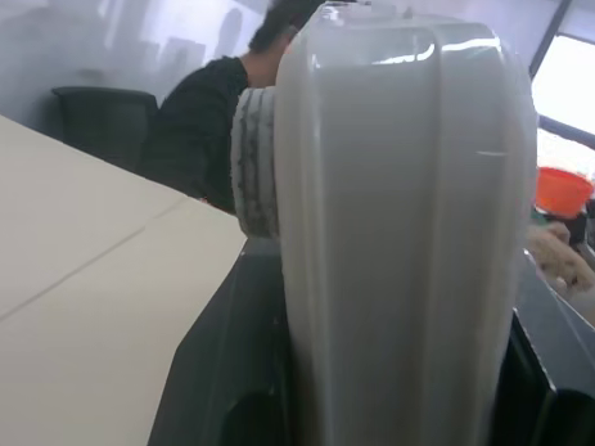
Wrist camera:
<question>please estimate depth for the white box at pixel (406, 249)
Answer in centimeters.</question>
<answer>5.6 cm</answer>
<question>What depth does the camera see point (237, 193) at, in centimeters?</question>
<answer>6.7 cm</answer>
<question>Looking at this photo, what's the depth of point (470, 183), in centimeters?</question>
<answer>5.5 cm</answer>
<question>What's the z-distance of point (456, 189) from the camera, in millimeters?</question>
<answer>55 mm</answer>
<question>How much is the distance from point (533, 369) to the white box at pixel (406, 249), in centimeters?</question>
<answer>1.9 cm</answer>
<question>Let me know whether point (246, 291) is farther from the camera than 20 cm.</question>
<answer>no</answer>
